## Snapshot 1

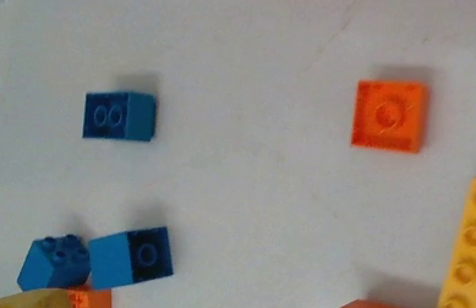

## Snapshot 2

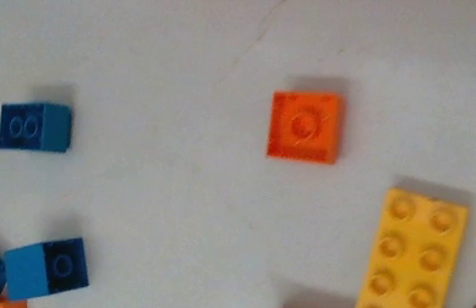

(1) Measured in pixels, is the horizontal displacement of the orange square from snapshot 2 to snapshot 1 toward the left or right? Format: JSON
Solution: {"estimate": "right"}
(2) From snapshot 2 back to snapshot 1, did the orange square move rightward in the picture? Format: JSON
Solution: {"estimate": "yes"}
